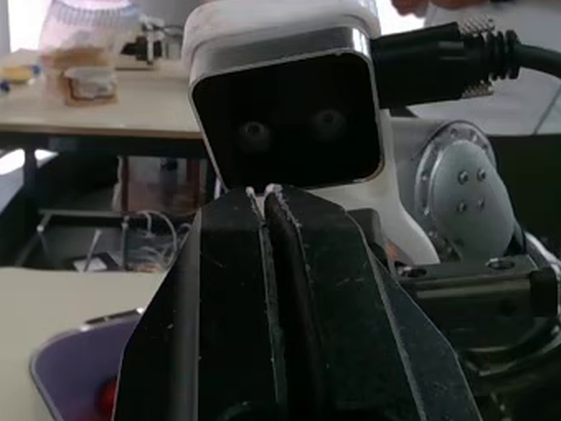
The spot at pixel [311, 83] has a depth from the camera of 14.9 centimetres.
Depth-wise, of the spot at pixel [274, 255] and the spot at pixel [84, 342], the nearer is the spot at pixel [274, 255].
From the viewpoint of this photo, the spot at pixel [89, 25] is 127.5 centimetres away.
When the spot at pixel [421, 91] and the spot at pixel [93, 416] are compared by camera distance, the farther is the spot at pixel [93, 416].
The actual distance between the spot at pixel [84, 342] and the spot at pixel [421, 91] is close to 33.3 centimetres.
